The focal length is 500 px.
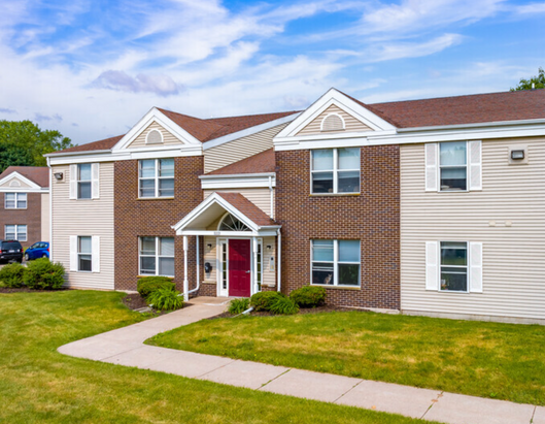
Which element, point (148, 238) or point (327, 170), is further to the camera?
point (148, 238)

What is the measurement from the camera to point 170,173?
2024 centimetres

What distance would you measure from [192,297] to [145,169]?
5.62m

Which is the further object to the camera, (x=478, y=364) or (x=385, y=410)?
(x=478, y=364)

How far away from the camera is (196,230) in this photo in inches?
732

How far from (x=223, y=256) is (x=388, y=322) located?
24.1 feet

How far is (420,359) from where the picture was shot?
10936 mm

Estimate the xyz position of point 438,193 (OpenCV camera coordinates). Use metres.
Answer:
(5.08, -0.57, 15.38)

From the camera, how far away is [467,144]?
14976 millimetres

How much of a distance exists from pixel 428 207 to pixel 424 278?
216cm

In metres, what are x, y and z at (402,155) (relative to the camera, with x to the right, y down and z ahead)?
(4.10, -1.79, 15.87)

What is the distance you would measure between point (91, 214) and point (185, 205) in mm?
4915

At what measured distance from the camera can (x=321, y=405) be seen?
8.63m

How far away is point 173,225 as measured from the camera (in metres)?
19.4

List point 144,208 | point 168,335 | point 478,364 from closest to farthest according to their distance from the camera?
1. point 478,364
2. point 168,335
3. point 144,208

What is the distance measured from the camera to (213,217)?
61.4 feet

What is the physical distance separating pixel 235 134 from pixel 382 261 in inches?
342

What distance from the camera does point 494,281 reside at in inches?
579

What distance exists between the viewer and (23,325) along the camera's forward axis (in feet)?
48.7

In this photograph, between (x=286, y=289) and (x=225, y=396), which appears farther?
(x=286, y=289)

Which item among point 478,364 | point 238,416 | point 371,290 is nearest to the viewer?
point 238,416

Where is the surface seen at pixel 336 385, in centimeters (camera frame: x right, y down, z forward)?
(124, 335, 982)

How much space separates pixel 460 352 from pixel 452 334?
4.77 ft
